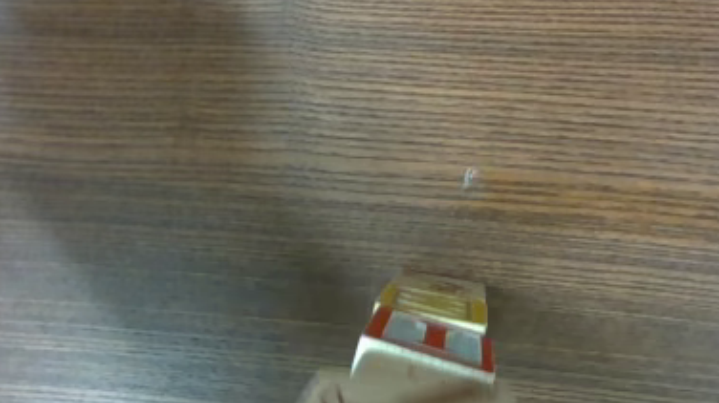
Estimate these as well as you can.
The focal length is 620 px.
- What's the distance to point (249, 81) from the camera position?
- Approx. 8.9 inches
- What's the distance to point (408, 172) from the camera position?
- Approx. 8.5 inches
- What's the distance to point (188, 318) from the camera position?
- Approx. 9.3 inches
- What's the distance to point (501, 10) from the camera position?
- Approx. 8.2 inches
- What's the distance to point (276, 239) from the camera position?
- Approx. 9.0 inches
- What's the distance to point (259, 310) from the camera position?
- Approx. 9.1 inches
